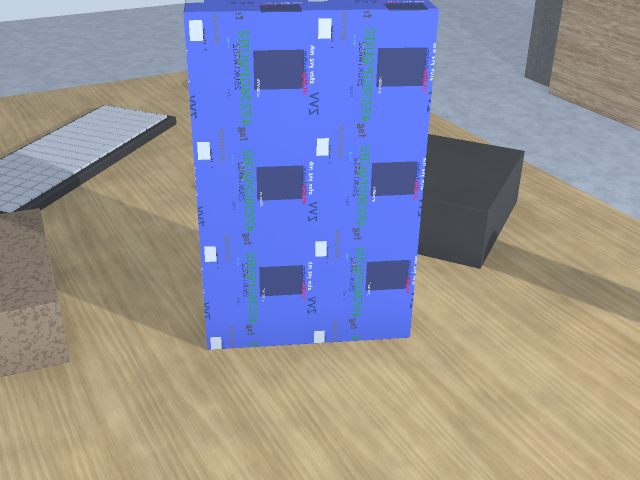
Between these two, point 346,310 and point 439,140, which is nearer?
point 346,310

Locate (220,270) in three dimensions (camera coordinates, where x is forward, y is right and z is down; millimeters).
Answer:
(649, -84, 26)

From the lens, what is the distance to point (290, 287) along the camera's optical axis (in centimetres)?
66.6

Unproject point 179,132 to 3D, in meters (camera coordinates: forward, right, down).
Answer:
(1.142, -0.208, -0.159)

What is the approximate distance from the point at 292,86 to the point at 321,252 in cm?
14.8

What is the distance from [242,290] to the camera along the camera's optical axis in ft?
2.171

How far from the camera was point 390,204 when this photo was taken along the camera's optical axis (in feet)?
2.092

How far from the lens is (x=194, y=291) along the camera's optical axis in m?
0.771

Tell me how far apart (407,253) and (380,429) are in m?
0.152

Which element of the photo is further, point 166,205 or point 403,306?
point 166,205

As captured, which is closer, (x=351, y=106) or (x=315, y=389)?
(x=351, y=106)

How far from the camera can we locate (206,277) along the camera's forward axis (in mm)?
651

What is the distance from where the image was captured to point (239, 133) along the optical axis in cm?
59.2

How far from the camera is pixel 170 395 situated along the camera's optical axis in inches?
25.01

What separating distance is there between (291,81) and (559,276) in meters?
0.389

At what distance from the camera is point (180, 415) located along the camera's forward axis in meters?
0.615

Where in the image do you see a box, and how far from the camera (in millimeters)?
(309, 165), 612 millimeters

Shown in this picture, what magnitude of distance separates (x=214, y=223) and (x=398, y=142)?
6.37 inches
